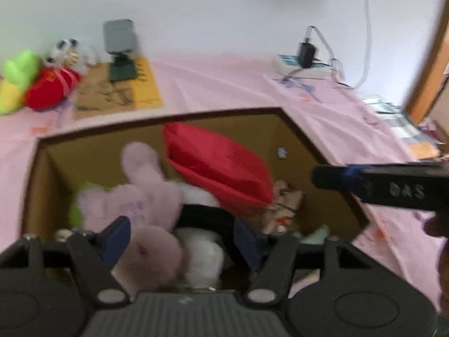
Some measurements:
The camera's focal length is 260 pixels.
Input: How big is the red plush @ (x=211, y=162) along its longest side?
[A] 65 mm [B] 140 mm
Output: B
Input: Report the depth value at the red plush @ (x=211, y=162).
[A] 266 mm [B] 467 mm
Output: A
